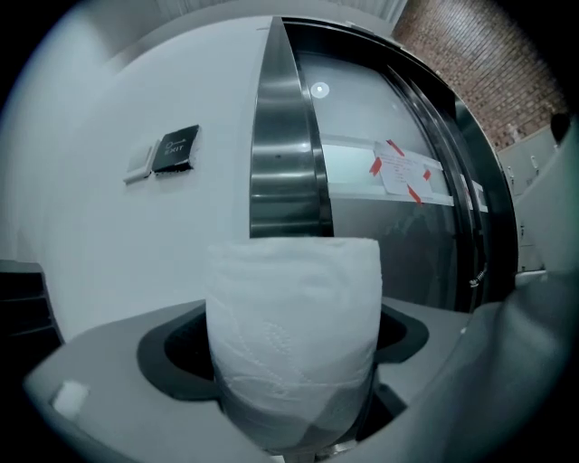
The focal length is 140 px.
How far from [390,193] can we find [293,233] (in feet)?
1.501

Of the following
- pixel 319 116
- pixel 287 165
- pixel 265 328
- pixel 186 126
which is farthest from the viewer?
pixel 319 116

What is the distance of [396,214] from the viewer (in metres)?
0.396

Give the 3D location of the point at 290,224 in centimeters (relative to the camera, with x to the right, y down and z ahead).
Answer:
(0.1, -0.6, 13.7)

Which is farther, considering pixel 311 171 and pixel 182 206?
pixel 182 206

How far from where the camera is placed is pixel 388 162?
420 millimetres

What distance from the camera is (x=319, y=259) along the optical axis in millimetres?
74

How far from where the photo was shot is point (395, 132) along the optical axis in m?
0.454

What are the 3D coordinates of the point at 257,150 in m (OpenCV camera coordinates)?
(-0.038, -0.094, 0.145)

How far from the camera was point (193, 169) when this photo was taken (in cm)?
18.7

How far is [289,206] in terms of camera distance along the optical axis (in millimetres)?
139

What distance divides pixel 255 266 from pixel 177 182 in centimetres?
22.5

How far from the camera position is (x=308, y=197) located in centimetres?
14.2

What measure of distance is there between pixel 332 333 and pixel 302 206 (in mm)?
113

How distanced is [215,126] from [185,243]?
0.712 ft

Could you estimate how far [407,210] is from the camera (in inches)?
15.80

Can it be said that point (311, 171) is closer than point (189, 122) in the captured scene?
Yes

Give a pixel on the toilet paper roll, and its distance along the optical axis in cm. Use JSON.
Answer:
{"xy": [291, 334], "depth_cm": 6.2}
